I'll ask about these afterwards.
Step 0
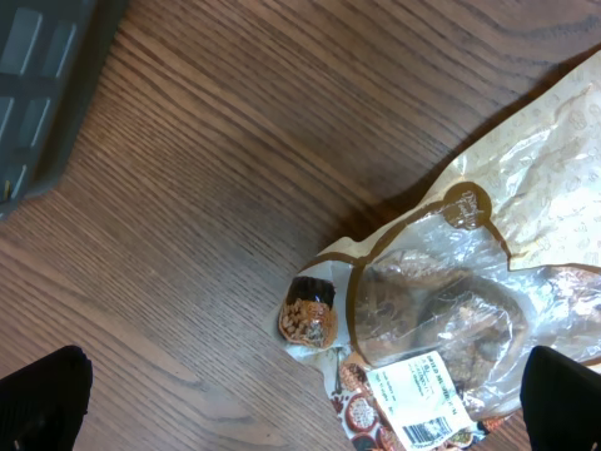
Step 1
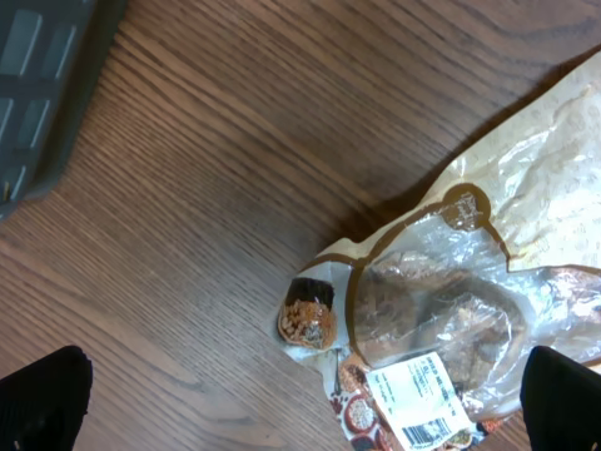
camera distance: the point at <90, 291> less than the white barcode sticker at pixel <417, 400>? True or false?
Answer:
false
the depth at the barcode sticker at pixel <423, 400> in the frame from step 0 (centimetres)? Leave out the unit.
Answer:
20.8
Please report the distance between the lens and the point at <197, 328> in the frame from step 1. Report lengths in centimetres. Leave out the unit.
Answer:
25.9
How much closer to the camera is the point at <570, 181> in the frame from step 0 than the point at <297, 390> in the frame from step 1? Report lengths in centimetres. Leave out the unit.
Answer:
8.0
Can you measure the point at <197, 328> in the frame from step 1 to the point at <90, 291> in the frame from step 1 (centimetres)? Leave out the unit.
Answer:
7.8
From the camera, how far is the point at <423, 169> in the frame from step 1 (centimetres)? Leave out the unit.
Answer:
21.2
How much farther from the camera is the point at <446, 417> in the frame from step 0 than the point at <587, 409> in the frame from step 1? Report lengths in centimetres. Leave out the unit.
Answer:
13.5
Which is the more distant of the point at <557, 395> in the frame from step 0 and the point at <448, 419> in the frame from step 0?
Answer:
point at <448, 419> in the frame from step 0
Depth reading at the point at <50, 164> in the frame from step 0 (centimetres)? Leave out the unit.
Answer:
23.4
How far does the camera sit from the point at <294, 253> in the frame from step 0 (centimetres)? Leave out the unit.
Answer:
23.6
